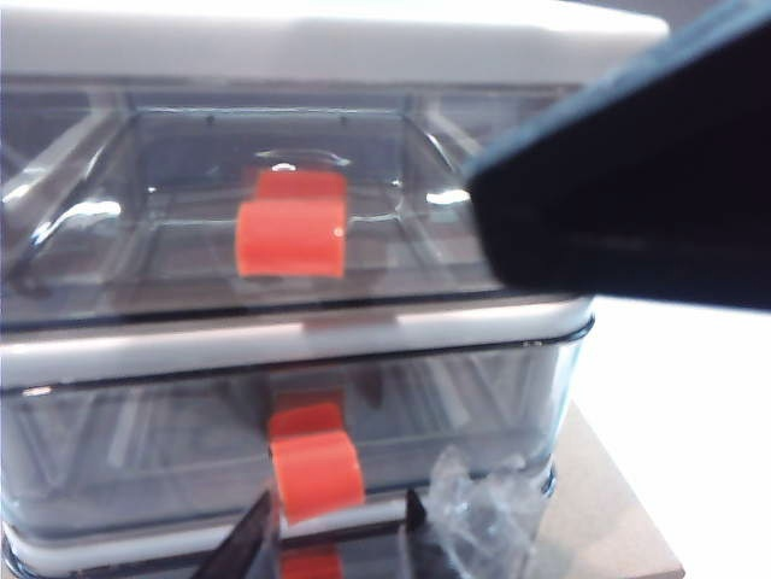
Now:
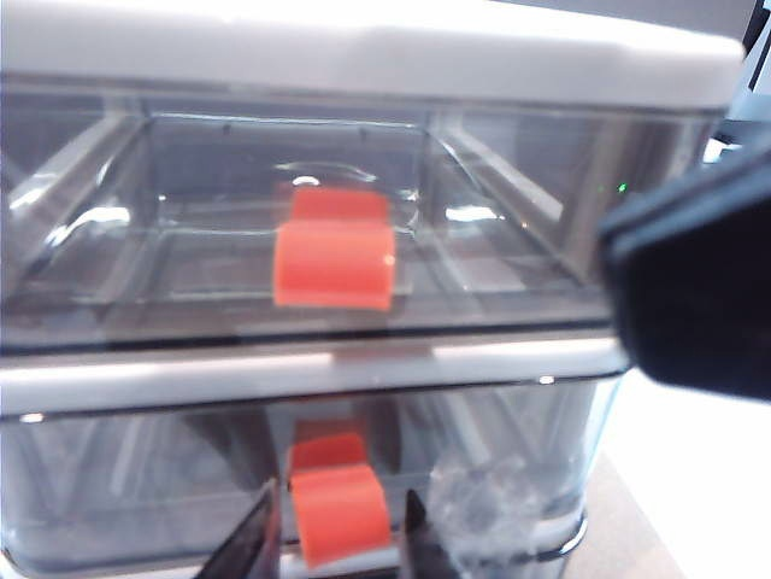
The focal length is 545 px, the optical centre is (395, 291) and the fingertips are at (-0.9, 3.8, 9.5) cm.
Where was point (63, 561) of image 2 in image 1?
[65, 528]
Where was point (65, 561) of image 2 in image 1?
[67, 527]
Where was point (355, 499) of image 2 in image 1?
[332, 463]
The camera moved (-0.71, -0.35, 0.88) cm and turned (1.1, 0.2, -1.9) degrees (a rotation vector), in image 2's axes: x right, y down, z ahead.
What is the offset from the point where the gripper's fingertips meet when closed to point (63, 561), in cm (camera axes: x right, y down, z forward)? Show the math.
Same point in image 1: (65, 528)
Lens distortion: small
Without the rotation = (65, 528) rotated by (-1.1, -0.2, 1.9) degrees = (52, 530)
Disparity in y = 530 − 561 = -31 px
Pixels from centre = 530 − 291 = 239 px
Depth = (focal length × move down − pixels from centre × move ahead) ÷ disparity = (545 × (-0.35) − 239 × 0.88) ÷ (-31) = (-190.75 − 210.32) ÷ (-31) = -401.07 ÷ (-31) = 12.9 cm
Right of the camera = (x − centre x) × depth ÷ focal length = (63 − 395) × 12.9 ÷ 545 = -7.9 cm
Down from the camera = (y − centre y) × depth ÷ focal length = (561 − 291) × 12.9 ÷ 545 = 6.4 cm
From the fingertips = (right, down, depth) − fingertips = (-7.9, 6.4, 12.9) − (-0.9, 3.8, 9.5) = (-7.0, 2.6, 3.4) cm
Between the fingers? no
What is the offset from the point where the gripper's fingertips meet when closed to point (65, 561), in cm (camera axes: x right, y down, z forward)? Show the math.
Same point in image 1: (67, 527)
Lens distortion: small
Without the rotation = (67, 527) rotated by (-1.1, -0.2, 1.9) degrees = (54, 529)
Disparity in y = 529 − 561 = -32 px
Pixels from centre = 529 − 291 = 238 px
Depth = (focal length × move down − pixels from centre × move ahead) ÷ disparity = (545 × (-0.35) − 238 × 0.88) ÷ (-32) = (-190.75 − 209.44) ÷ (-32) = -400.19 ÷ (-32) = 12.5 cm
Right of the camera = (x − centre x) × depth ÷ focal length = (65 − 395) × 12.5 ÷ 545 = -7.6 cm
Down from the camera = (y − centre y) × depth ÷ focal length = (561 − 291) × 12.5 ÷ 545 = 6.2 cm
From the fingertips = (right, down, depth) − fingertips = (-7.6, 6.2, 12.5) − (-0.9, 3.8, 9.5) = (-6.7, 2.4, 3.0) cm
Between the fingers? no
